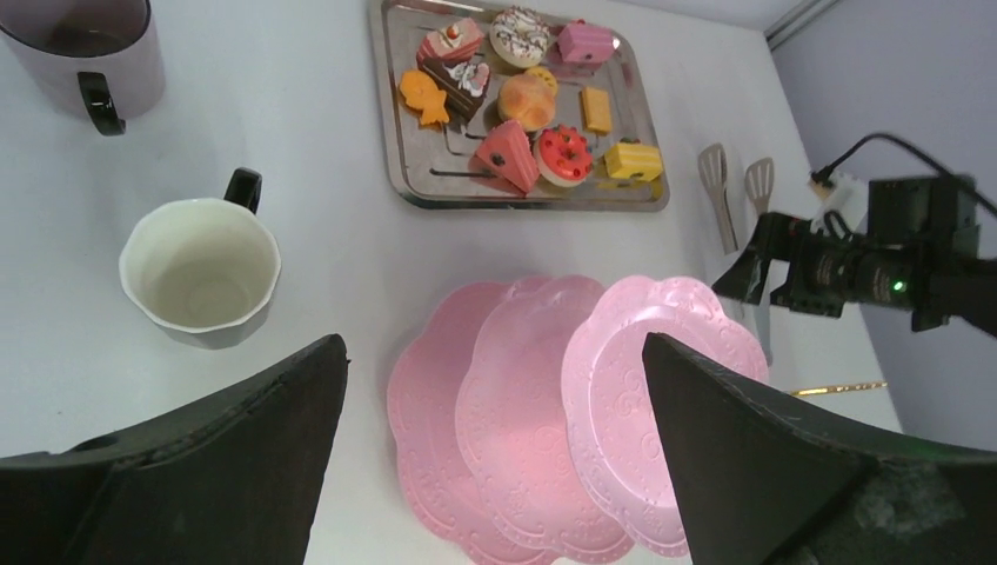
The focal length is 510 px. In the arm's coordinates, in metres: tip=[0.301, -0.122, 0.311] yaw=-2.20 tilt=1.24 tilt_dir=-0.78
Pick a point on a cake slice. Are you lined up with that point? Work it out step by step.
Cake slice: pixel (503, 152)
Spot straight below the gripper: (350, 416)
Error right in the picture ≈ 0.126 m
Error up in the picture ≈ 0.262 m
Picture right, in the arm's axes = (cos(yaw), sin(yaw)) = (cos(-2.20), sin(-2.20)) = (-0.589, -0.808)
Picture up, in the arm's axes = (-sin(yaw), cos(yaw)) = (0.808, -0.589)
Move = error right × picture right + error up × picture up = 0.126 × (-0.589, -0.808) + 0.262 × (0.808, -0.589) = (0.137, -0.256) m
New position = tip + move = (0.301, -0.122) + (0.137, -0.256) = (0.438, -0.378) m
Distance to move = √(0.137² + (-0.256)²) = 0.290 m
Lined up (within 0.02 m)? 0.290 ≥ 0.02, so no
